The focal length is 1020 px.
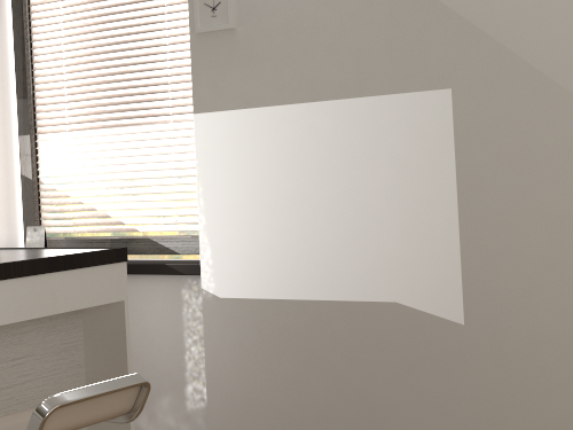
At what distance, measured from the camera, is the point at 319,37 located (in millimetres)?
3887

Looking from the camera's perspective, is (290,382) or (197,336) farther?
(197,336)

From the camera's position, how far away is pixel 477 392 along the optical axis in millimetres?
3670

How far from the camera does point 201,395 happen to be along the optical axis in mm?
4361

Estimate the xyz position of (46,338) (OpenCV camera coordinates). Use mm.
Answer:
(-871, 449, 3634)

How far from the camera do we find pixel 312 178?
12.9 ft

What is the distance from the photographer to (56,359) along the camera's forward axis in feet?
12.1

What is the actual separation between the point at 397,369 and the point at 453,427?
0.94 ft

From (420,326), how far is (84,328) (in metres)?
1.25

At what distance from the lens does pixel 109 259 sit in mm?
3634

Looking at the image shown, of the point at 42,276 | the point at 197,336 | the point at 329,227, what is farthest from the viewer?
the point at 197,336

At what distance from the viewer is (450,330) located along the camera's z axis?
3704 mm

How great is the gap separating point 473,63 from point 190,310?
1.61 meters

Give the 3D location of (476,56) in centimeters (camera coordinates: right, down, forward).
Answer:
(66, -55, 361)

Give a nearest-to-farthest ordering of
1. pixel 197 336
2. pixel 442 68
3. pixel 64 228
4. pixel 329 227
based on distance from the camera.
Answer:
pixel 442 68
pixel 329 227
pixel 197 336
pixel 64 228

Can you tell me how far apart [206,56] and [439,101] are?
3.30ft

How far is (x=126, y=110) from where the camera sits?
4.69 metres

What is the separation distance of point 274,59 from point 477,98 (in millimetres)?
825

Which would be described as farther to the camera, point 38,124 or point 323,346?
point 38,124

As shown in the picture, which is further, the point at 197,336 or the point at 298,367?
the point at 197,336

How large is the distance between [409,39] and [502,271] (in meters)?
0.89

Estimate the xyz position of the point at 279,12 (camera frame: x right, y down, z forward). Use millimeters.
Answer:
(-31, -788, 3961)

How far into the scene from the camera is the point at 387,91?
3.77 metres
